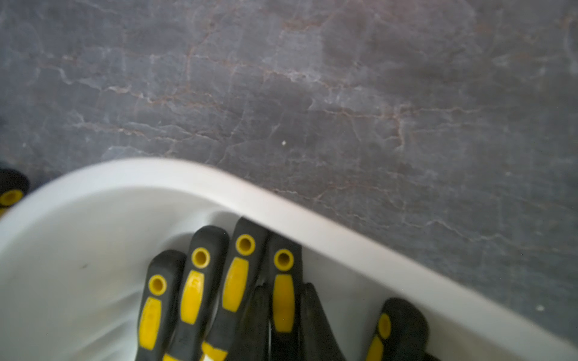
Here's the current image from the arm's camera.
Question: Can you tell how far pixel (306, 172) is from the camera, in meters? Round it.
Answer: 0.10 meters

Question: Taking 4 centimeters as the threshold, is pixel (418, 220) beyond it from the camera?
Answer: Yes

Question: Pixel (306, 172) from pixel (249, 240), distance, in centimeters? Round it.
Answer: 4 centimeters

